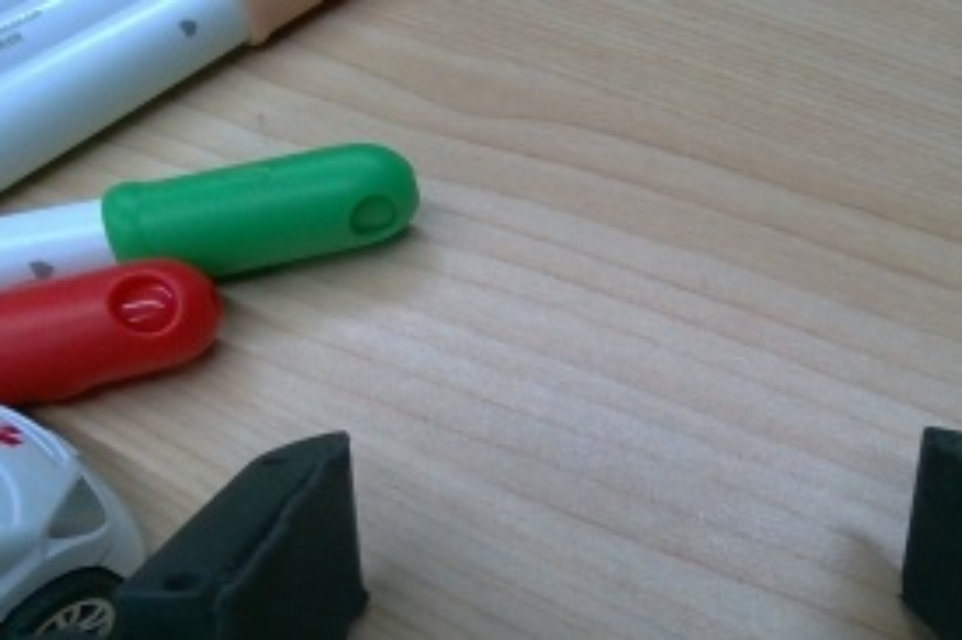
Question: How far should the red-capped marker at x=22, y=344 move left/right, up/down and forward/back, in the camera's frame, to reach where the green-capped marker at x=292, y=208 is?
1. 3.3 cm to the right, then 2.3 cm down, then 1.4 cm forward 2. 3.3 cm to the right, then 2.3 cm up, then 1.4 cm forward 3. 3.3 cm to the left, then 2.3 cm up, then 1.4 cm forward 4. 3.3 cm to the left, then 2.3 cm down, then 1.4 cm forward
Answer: 2. 3.3 cm to the right, then 2.3 cm up, then 1.4 cm forward

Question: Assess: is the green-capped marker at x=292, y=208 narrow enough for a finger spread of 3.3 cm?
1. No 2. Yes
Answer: 2. Yes

